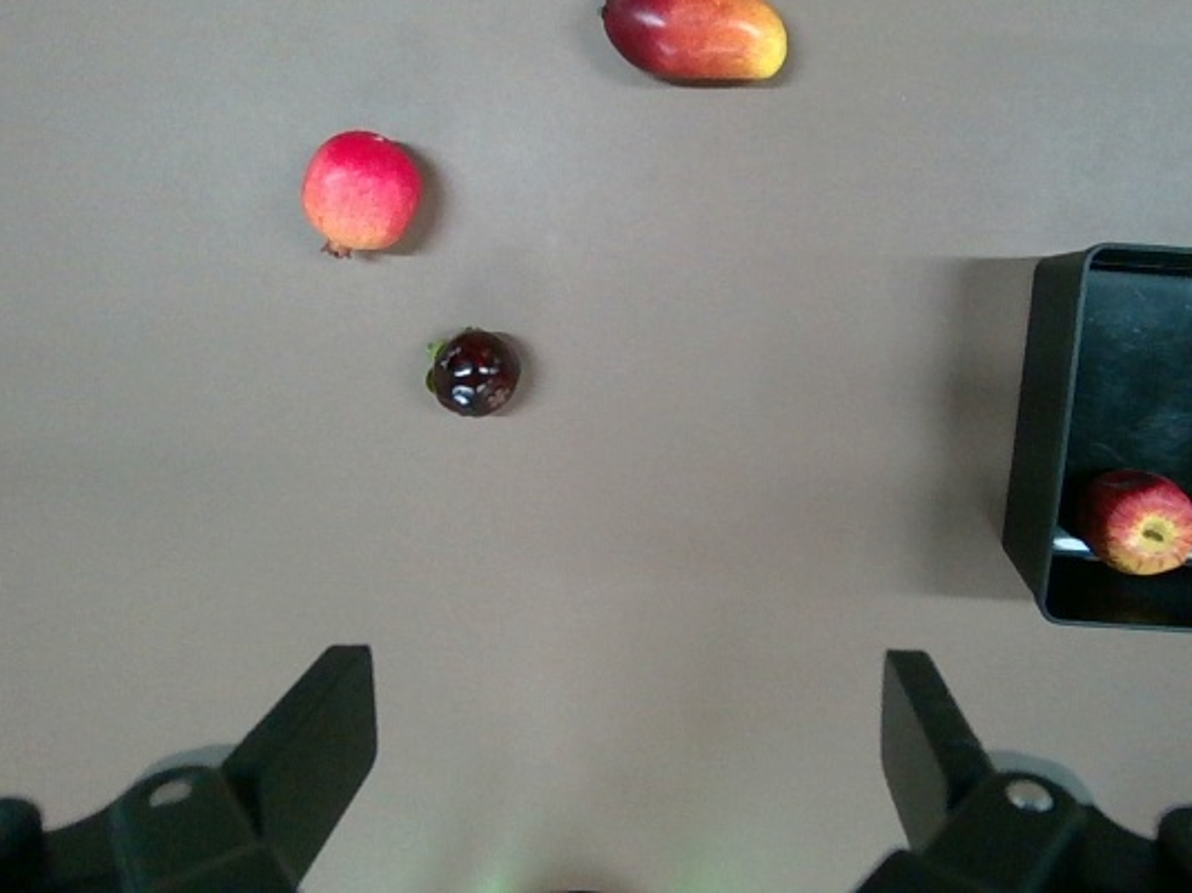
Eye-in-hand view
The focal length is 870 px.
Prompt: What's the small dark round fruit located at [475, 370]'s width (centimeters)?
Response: 5.9 centimeters.

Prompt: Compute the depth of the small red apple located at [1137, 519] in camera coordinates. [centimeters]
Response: 57.2 centimeters.

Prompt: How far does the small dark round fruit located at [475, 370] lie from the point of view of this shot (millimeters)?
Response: 588 millimeters.

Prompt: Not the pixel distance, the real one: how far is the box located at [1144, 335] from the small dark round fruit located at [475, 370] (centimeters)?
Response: 47.5 centimeters.

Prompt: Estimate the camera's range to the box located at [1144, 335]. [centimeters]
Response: 61.9 centimeters.

